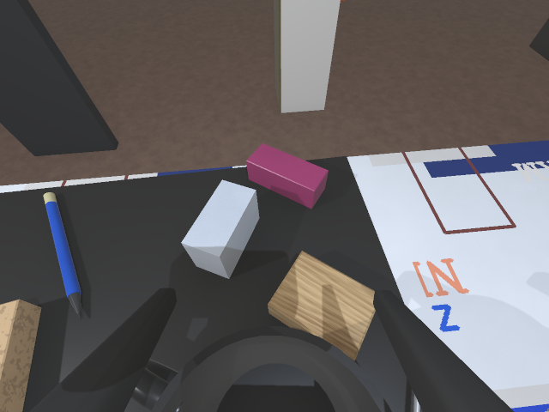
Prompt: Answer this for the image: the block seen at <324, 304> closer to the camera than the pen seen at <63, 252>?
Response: Yes.

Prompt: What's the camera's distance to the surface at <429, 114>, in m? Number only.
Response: 1.729

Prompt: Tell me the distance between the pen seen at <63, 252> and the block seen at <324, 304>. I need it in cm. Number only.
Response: 20.3

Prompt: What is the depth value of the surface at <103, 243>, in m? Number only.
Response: 0.227

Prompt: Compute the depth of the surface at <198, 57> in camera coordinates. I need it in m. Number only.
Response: 2.205

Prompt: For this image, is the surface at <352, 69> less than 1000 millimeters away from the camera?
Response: No.

